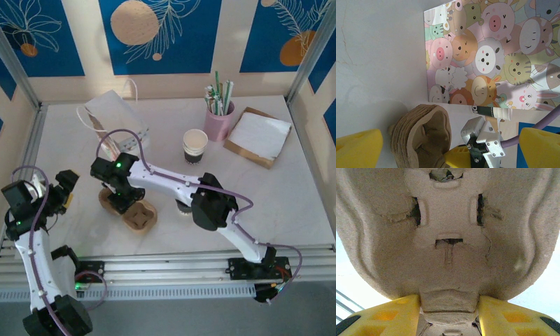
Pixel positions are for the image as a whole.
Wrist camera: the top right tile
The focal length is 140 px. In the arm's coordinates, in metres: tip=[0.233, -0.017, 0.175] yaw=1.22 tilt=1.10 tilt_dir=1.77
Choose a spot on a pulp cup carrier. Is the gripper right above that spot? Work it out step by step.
Pulp cup carrier: at (421, 136)
Spot straight below the gripper: (343, 114)
Gap right in the picture ≈ 0.113 m
Gap up in the picture ≈ -0.056 m
Picture right, in the arm's axes = (cos(yaw), sin(yaw)) = (cos(1.22), sin(1.22)) = (0.344, 0.939)
Picture up, in the arm's axes = (-sin(yaw), cos(yaw)) = (-0.939, 0.344)
Move = gap right × picture right + gap up × picture up = 0.113 × (0.344, 0.939) + (-0.056) × (-0.939, 0.344) = (0.091, 0.087) m
Target = tip + move = (0.233, -0.017) + (0.091, 0.087) = (0.324, 0.070) m
Distance to move = √(0.091² + 0.087²) = 0.126 m
Lined up (within 0.02 m)? 0.126 ≥ 0.02, so no
